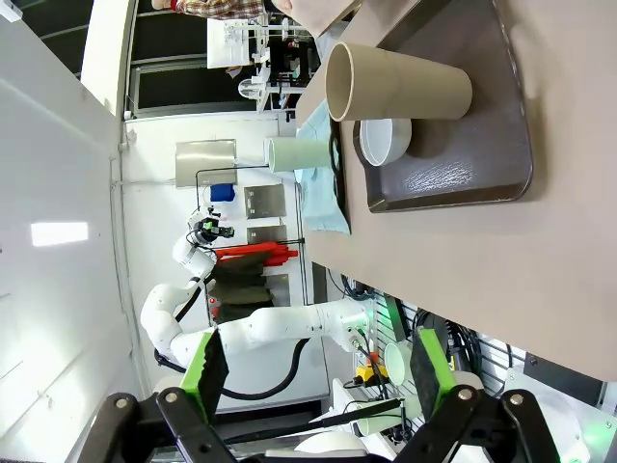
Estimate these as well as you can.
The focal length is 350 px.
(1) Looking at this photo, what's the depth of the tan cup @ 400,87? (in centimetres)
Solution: 32.3 centimetres.
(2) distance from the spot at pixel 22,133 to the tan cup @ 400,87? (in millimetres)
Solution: 2374 millimetres.
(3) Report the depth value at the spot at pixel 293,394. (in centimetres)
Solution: 435.5 centimetres.
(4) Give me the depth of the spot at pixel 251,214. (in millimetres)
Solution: 4394 millimetres.
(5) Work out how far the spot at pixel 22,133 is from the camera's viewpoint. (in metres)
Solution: 1.594 metres.
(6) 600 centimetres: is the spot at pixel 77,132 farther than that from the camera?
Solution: No.
